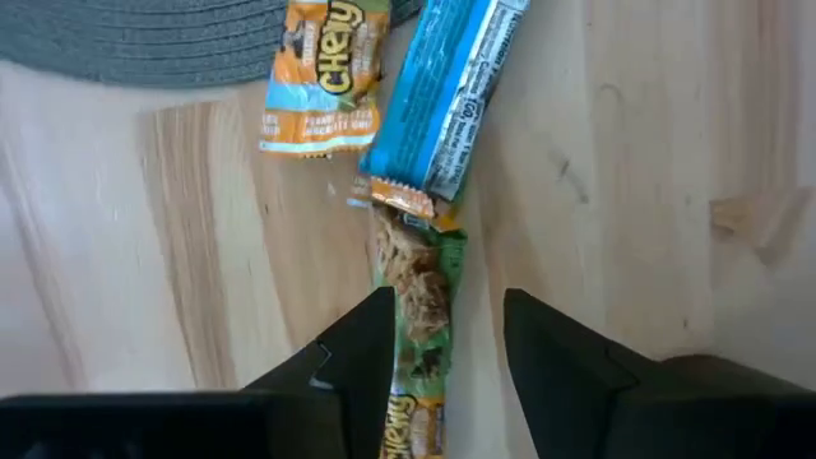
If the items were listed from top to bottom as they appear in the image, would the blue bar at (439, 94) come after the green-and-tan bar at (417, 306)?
no
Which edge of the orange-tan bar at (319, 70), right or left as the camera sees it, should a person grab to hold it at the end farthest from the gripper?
left
